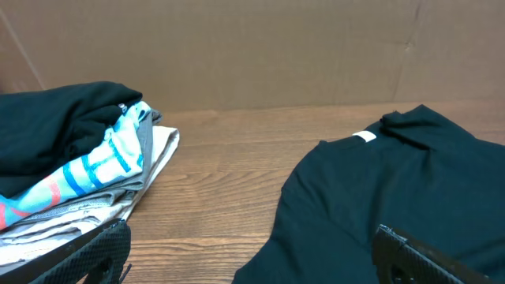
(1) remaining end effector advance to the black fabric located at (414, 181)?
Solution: Around 23.5cm
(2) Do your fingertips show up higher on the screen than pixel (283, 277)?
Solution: Yes
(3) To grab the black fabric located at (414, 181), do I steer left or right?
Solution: Right
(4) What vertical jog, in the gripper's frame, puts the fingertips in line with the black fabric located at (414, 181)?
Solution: 13.9cm down
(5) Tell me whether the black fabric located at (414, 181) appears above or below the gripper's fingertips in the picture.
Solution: Above
